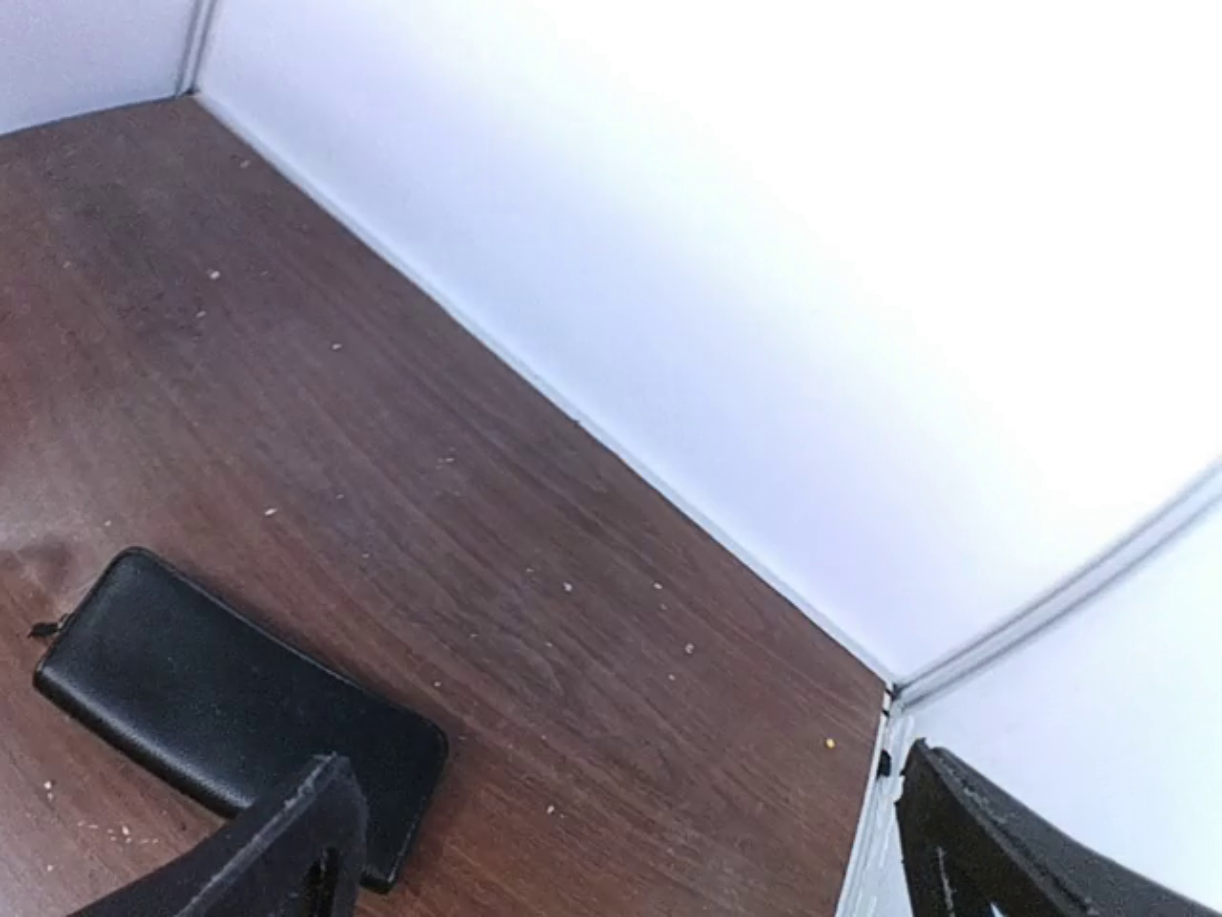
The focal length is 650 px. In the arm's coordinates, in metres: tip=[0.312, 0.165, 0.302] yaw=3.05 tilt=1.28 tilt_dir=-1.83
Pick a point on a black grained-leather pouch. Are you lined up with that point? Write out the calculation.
Black grained-leather pouch: pixel (155, 663)
Where the gripper would land, going straight down: (356, 909)
Offset right in the picture ≈ -0.136 m
Offset up in the picture ≈ 0.090 m
Picture right, in the arm's axes = (cos(yaw), sin(yaw)) = (cos(3.05), sin(3.05)) = (-0.996, 0.091)
Picture up, in the arm's axes = (-sin(yaw), cos(yaw)) = (-0.091, -0.996)
Move = offset right × picture right + offset up × picture up = -0.136 × (-0.996, 0.091) + 0.090 × (-0.091, -0.996) = (0.127, -0.102) m
Target = tip + move = (0.312, 0.165) + (0.127, -0.102) = (0.439, 0.063) m
Length of the move = √(0.127² + (-0.102)²) = 0.163 m
Lined up (within 0.02 m)? 0.163 ≥ 0.02, so no
